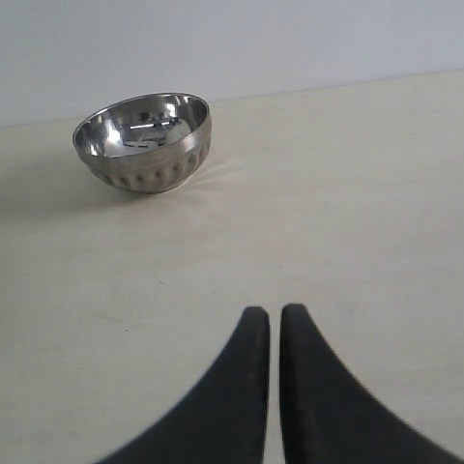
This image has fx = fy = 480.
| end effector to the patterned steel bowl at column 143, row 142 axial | 40.0 centimetres |
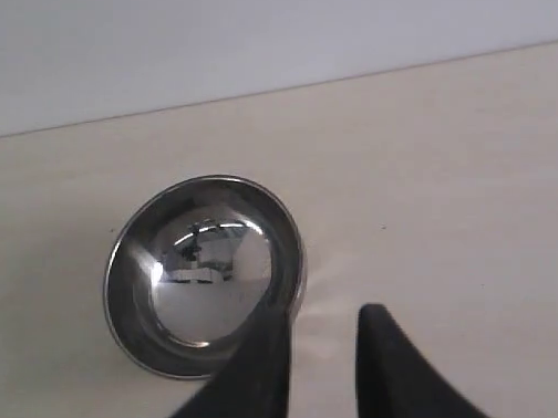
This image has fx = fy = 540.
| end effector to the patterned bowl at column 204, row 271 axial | 23.7 centimetres |
